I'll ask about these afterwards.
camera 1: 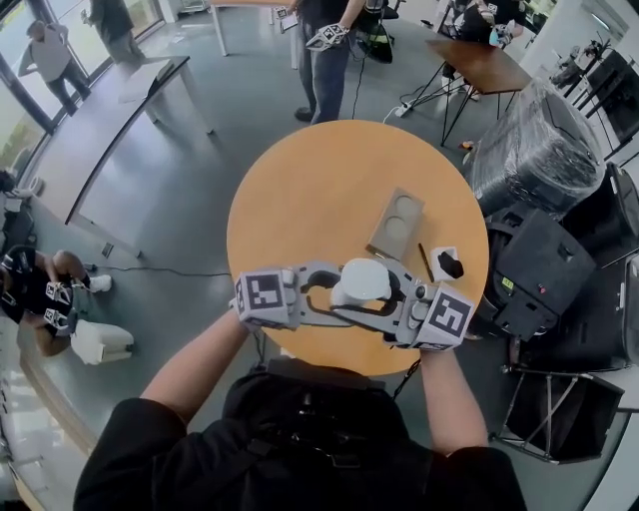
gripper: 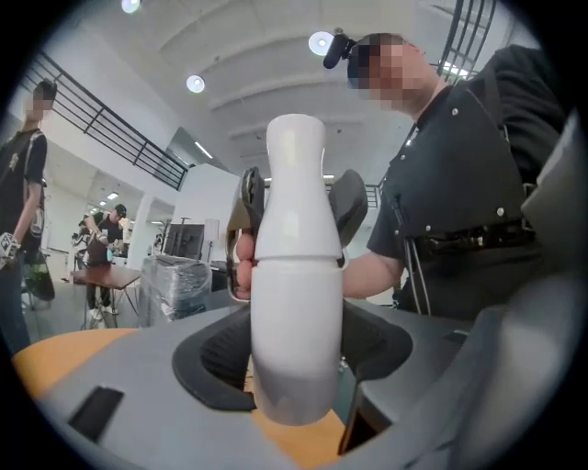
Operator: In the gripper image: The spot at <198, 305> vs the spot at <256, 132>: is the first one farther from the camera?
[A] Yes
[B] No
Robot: B
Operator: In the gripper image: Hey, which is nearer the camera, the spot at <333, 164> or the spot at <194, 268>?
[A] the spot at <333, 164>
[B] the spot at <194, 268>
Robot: B
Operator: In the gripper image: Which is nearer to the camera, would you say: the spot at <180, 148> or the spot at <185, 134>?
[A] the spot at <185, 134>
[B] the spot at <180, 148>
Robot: A
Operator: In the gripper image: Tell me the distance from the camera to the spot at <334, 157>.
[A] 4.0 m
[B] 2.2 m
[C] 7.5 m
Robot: C
